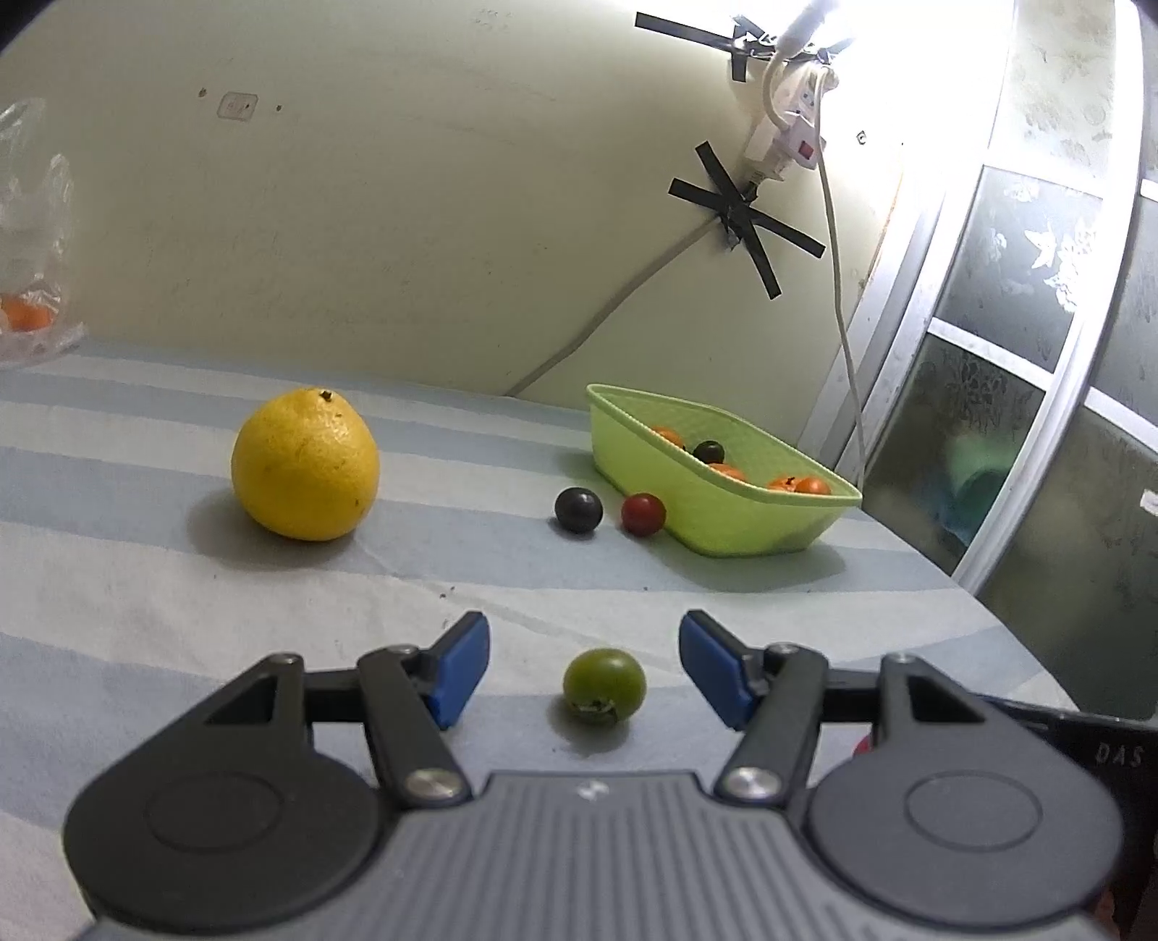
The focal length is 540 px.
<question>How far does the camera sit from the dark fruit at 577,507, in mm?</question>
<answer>292 millimeters</answer>
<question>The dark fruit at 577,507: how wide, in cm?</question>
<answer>2.7 centimeters</answer>
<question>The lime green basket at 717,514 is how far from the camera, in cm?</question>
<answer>30.1 centimeters</answer>
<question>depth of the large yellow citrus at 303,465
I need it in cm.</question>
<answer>18.3 centimeters</answer>
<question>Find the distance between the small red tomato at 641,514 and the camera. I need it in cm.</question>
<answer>31.2 centimeters</answer>
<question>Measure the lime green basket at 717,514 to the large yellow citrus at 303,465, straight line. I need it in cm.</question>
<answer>21.6 centimeters</answer>
